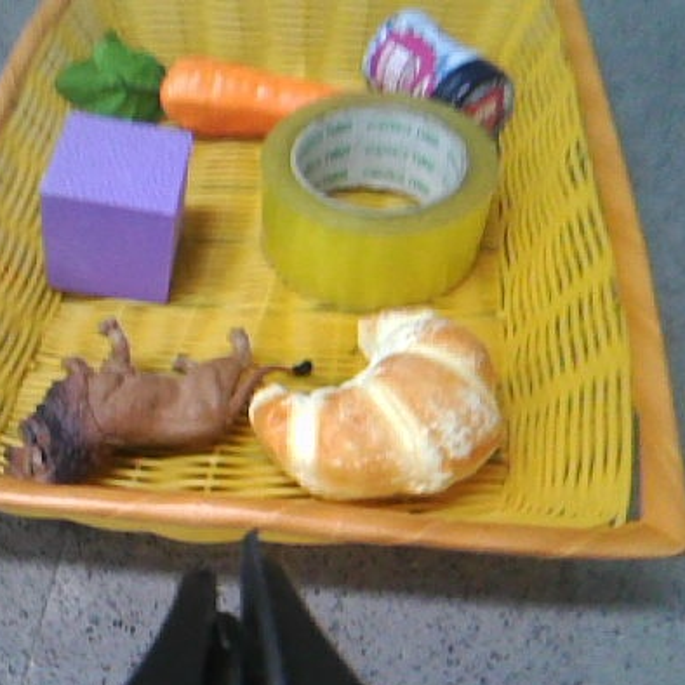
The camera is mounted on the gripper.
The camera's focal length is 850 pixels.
Q1. Approaching the brown toy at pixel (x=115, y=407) to sweep it over to the tape: come at it from the right or left, in camera terms?
A1. left

Q2. If the tape is towed to the right on screen, is it being pulled toward the brown toy?
A2. no

Q3. If objects in the photo were listed from top to bottom, which of the brown toy or the tape would come later?
A3. the brown toy

Q4. Fill the blank with right or left so the sentence is correct for the camera view: 'The gripper is not to the ___ of the purple block at pixel (x=115, y=181).'
A4. left

Q5. A caption banner slides in from one edge of the photo. From which edge, top or bottom, must it come to cover the brown toy before the purple block at pixel (x=115, y=181)?
A5. bottom

